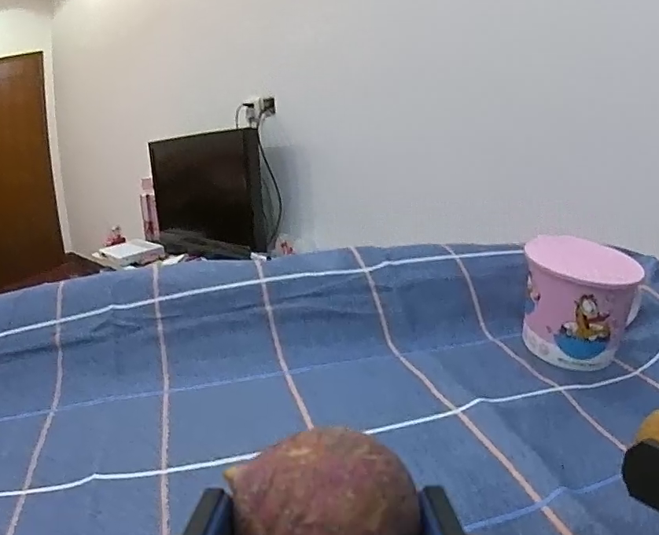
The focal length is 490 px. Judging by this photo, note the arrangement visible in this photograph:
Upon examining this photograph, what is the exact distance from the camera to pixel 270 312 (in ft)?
1.255

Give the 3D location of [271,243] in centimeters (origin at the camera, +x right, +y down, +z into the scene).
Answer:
(-20.9, -9.2, 175.3)

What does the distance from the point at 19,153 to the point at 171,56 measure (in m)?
2.402

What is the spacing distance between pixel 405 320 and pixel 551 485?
0.207m

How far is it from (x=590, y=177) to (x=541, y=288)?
2.487 ft

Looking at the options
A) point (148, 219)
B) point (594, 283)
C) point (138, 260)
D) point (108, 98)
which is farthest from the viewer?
point (108, 98)

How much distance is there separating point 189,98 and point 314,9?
0.862 m

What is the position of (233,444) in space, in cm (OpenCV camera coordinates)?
(-5.6, 10.1, 26.1)

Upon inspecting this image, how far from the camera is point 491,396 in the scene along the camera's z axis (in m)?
0.300

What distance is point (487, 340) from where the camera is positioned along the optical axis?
0.390 meters

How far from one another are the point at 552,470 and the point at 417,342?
176 mm

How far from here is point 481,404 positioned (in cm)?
28.3

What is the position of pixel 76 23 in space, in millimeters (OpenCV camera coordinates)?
(-1869, -2001, 3009)

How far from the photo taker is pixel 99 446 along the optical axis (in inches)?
10.08

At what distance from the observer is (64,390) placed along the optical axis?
316 mm

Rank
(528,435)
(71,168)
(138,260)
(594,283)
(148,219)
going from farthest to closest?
(71,168)
(148,219)
(138,260)
(594,283)
(528,435)

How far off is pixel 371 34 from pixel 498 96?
17.43 inches

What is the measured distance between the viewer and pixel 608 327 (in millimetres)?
324

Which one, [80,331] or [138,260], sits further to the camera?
[138,260]

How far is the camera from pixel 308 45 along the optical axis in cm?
148.1

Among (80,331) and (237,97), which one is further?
(237,97)

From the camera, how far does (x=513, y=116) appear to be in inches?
41.43

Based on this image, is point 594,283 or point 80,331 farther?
point 80,331
